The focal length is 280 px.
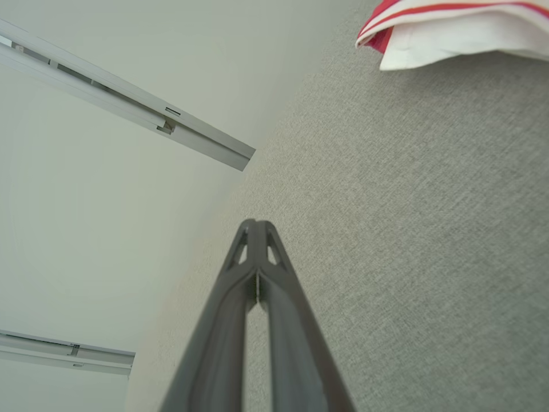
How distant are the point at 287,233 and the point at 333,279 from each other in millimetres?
80

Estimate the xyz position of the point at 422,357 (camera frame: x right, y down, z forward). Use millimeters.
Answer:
(71, 73, 142)

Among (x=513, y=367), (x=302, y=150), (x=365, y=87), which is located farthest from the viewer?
(x=302, y=150)

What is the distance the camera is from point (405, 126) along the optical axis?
0.648 ft

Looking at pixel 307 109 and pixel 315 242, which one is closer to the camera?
pixel 315 242

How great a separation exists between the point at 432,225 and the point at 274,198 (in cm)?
18.8

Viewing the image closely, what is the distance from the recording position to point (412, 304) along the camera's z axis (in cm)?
15.4

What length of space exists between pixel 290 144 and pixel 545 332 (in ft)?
0.899

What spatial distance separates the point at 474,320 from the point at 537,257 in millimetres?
36

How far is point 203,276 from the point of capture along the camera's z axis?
1.450 ft

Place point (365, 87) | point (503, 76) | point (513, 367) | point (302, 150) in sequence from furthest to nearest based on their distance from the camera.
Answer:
point (302, 150), point (365, 87), point (503, 76), point (513, 367)

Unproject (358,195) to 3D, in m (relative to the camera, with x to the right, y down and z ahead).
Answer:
(0.060, -0.008, 0.211)

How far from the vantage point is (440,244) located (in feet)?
0.501

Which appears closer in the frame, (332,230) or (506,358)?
(506,358)

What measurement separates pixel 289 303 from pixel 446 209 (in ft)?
0.408

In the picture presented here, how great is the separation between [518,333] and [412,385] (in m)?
0.053

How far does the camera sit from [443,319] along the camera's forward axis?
0.460 ft

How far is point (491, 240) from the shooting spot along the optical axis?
5.31 inches

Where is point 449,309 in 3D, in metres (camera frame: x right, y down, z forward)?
(0.082, 0.048, 0.140)

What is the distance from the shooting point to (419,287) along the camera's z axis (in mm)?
154

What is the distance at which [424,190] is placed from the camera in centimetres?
17.0

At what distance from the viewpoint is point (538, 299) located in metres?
0.116

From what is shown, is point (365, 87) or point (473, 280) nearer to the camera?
point (473, 280)
